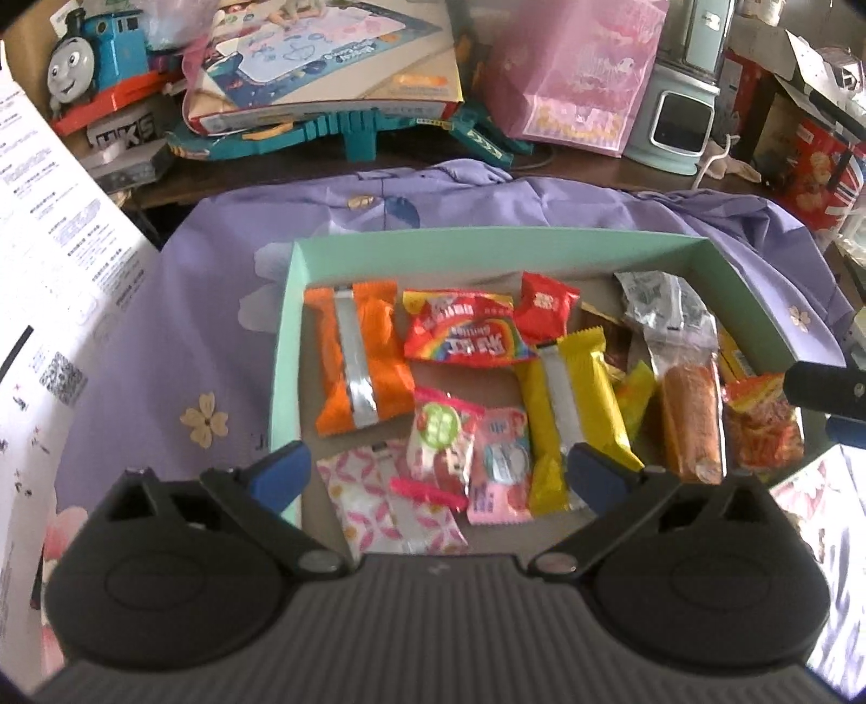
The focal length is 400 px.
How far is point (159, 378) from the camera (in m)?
0.250
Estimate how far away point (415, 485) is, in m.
0.203
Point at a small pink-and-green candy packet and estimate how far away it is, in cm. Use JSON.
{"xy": [441, 433], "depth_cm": 21.8}
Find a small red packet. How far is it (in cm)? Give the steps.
Location: (544, 305)
Edge pixels: (518, 303), (568, 320)
Apparent size = sqrt((568 - 518)^2 + (320 - 303)^2) = 53 px
Real size ≈ 4.0 cm
Depth = focal length * real size / apparent size = 400 * 4.0 / 53 = 30.2 cm
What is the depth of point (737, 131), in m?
0.620
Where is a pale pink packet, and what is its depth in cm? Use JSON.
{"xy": [500, 461], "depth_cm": 21.9}
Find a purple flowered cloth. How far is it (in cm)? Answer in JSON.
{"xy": [179, 336], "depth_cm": 27.5}
